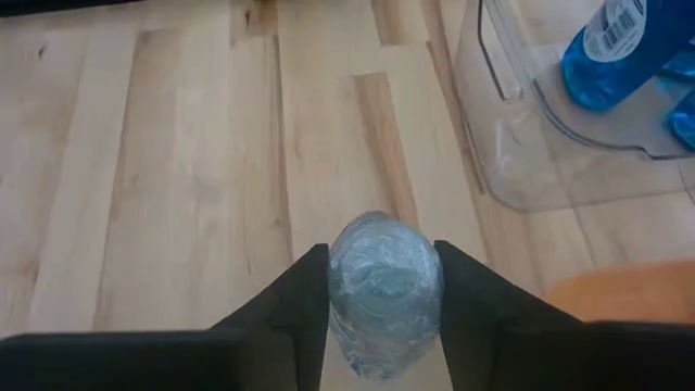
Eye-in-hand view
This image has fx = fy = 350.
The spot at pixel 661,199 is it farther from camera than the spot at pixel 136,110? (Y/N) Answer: N.
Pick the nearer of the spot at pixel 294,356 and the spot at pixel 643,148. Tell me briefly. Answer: the spot at pixel 294,356
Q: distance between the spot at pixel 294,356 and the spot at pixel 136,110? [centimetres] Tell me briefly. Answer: Best guess: 31.6 centimetres.
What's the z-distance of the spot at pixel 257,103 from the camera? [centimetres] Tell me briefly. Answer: The depth is 30.2 centimetres.
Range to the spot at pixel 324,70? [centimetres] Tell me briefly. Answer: That's 31.4 centimetres.
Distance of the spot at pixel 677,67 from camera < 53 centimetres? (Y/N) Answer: Y.
